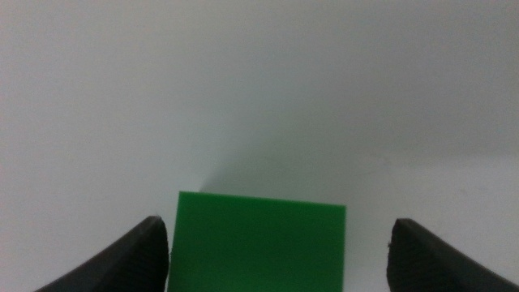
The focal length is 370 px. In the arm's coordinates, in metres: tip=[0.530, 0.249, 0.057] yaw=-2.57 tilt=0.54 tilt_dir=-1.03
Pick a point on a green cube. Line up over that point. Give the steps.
Green cube: at (259, 244)
Going straight down, the gripper lands at: (280, 243)
Offset right in the picture ≈ -0.007 m
Offset up in the picture ≈ 0.001 m
Picture right, in the arm's axes = (cos(yaw), sin(yaw)) = (cos(-2.57), sin(-2.57)) = (-0.841, -0.541)
Picture up, in the arm's axes = (-sin(yaw), cos(yaw)) = (0.541, -0.841)
Move = offset right * picture right + offset up * picture up = -0.007 * (-0.841, -0.541) + 0.001 * (0.541, -0.841) = (0.006, 0.003) m
Target = tip + move = (0.530, 0.249) + (0.006, 0.003) = (0.536, 0.252) m
Length of the move = sqrt(0.006^2 + 0.003^2) = 0.007 m
Already lined up (within 0.02 m)? 0.007 < 0.02, so yes
